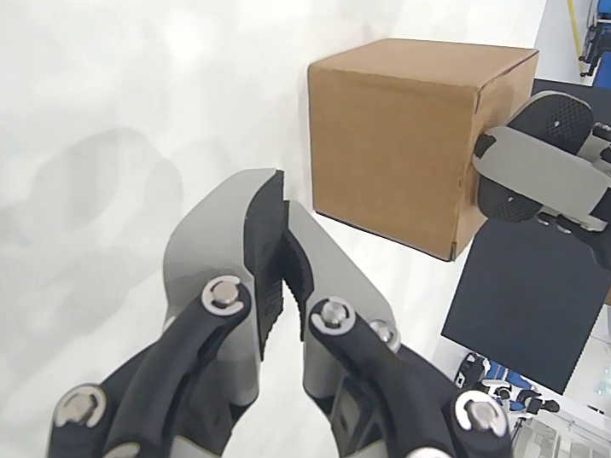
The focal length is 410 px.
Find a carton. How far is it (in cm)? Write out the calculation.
Position in the image: (387, 153)
Endpoints: (307, 87), (472, 149)
Apparent size = sqrt((472 - 307)^2 + (149 - 87)^2) = 176 px
True size ≈ 8.0 cm
Distance = focal length * true size / apparent size = 410 * 8.0 / 176 = 18.6 cm
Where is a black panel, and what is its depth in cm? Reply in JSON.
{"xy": [532, 298], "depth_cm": 102.6}
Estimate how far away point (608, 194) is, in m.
0.144
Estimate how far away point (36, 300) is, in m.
0.126
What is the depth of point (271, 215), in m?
0.103
